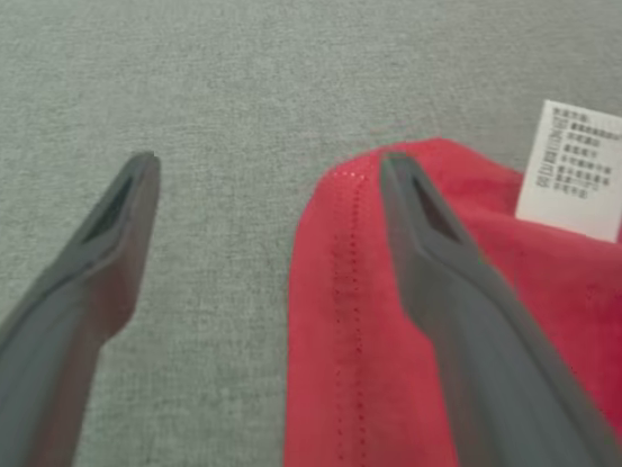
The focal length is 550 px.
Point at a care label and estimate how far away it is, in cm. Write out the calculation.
Location: (589, 142)
Endpoints: (566, 228), (596, 112)
Size in the image = sqrt((596 - 566)^2 + (228 - 112)^2) = 120 px
True size: about 3.0 cm
Distance from the camera = focal length * true size / size in the image = 550 * 3.0 / 120 = 13.8 cm
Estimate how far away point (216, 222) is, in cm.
16.4
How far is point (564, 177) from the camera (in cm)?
13.6
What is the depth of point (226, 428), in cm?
12.5
